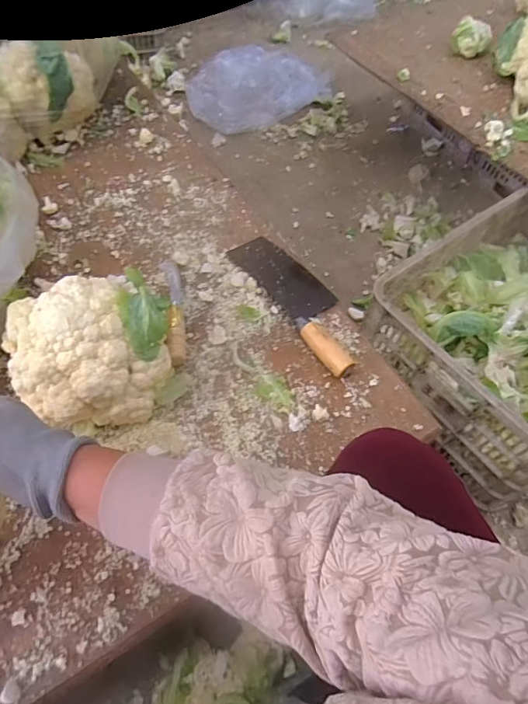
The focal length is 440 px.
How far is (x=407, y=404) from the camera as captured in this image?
1.864ft

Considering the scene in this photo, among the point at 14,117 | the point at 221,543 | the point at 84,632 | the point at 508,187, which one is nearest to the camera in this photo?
the point at 221,543

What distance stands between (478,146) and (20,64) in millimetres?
858

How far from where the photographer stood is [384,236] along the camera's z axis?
1120 millimetres

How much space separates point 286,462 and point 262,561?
243mm

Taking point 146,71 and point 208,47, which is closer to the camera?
point 146,71

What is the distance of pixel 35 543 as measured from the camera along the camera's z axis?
0.454m

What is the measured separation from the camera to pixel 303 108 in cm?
134.3

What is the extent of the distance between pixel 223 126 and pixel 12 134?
2.326 ft

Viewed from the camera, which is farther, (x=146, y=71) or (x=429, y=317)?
(x=146, y=71)

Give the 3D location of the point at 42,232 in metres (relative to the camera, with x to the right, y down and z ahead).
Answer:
(-0.333, -0.179, 0.665)

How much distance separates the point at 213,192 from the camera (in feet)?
2.437

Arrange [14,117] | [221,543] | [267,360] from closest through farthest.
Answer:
1. [221,543]
2. [267,360]
3. [14,117]

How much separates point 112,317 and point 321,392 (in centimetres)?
26.9

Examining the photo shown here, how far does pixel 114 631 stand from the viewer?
1.375 feet

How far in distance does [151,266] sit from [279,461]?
34.1 centimetres

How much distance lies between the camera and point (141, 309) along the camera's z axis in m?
0.481

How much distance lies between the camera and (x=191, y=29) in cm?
150.3

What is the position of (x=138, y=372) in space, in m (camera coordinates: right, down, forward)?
(-0.137, 0.022, 0.483)

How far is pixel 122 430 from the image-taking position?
515 mm

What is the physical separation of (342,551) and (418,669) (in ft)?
0.244

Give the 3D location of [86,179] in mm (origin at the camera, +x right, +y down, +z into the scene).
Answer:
(-294, -285, 734)

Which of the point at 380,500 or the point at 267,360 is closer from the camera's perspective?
the point at 380,500
